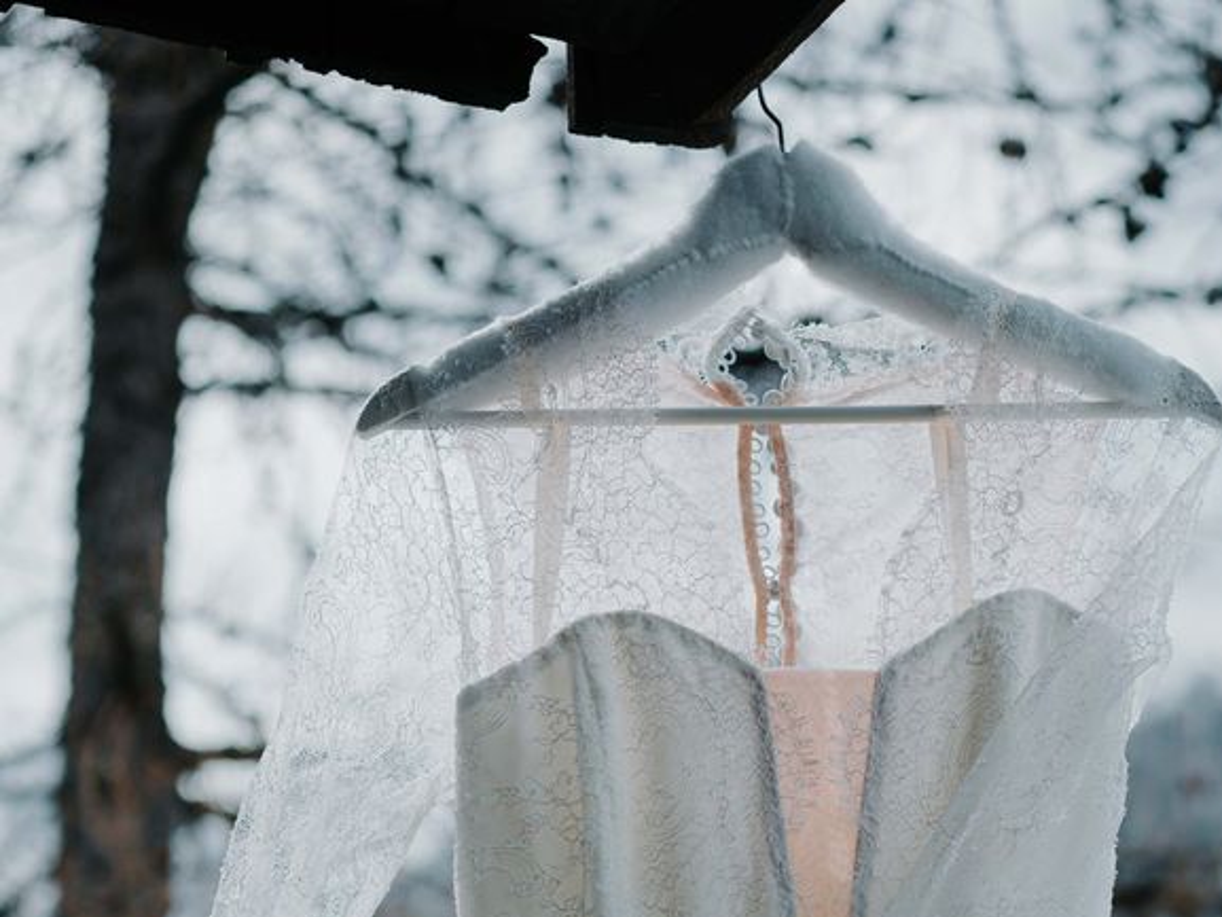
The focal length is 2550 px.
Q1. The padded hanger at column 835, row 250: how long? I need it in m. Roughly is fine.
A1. 0.4

